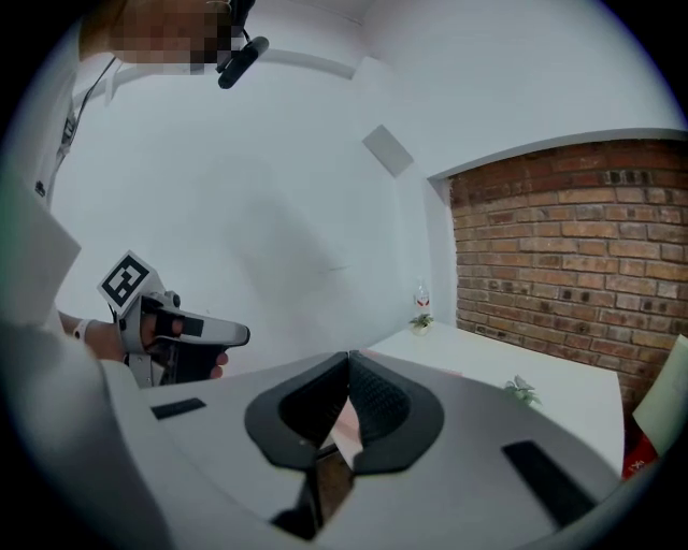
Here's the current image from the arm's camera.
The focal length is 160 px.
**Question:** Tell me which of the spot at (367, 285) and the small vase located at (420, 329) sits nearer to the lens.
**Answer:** The small vase located at (420, 329)

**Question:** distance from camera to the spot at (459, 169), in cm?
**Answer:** Around 53.0 cm

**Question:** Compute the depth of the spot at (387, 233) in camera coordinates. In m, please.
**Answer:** Around 0.731 m

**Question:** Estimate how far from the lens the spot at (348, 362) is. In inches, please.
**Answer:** Around 3.8 in

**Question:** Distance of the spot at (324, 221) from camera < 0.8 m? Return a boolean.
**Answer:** True

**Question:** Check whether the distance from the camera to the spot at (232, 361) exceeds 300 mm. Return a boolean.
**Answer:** True

